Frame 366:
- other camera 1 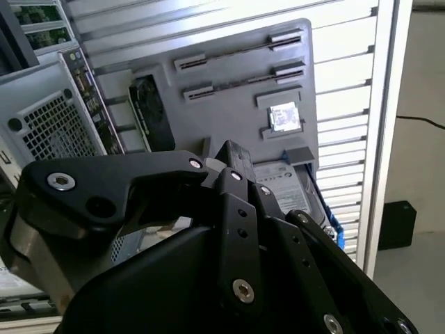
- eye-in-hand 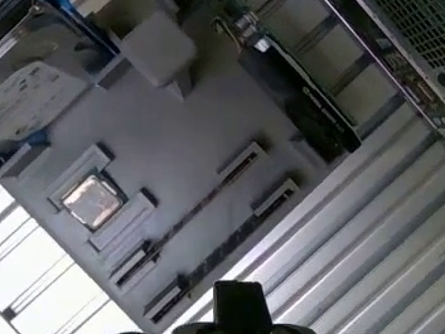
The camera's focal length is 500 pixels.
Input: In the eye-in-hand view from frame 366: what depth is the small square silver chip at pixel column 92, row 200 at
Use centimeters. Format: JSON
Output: {"result_cm": 36}
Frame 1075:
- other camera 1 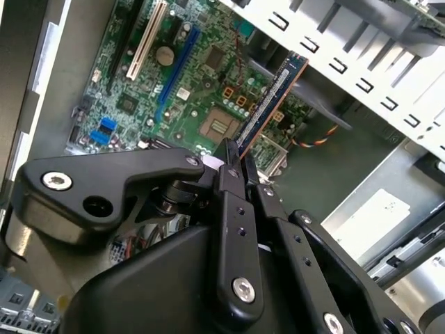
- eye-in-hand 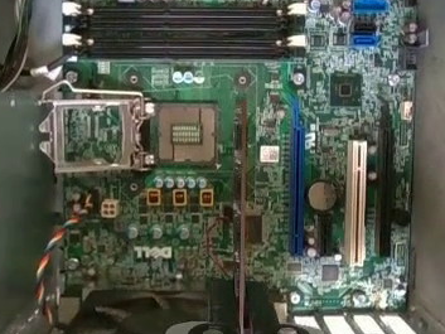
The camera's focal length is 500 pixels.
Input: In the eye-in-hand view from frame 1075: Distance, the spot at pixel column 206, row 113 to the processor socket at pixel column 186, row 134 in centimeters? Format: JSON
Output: {"result_cm": 2}
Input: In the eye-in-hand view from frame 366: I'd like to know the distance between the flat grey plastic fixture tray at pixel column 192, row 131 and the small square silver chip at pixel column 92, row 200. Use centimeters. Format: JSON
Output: {"result_cm": 9}
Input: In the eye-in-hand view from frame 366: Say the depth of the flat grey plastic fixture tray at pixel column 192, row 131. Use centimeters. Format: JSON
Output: {"result_cm": 37}
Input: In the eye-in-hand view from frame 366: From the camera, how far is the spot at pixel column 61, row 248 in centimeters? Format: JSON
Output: {"result_cm": 38}
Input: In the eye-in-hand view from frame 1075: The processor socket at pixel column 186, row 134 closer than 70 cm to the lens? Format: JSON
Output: {"result": true}
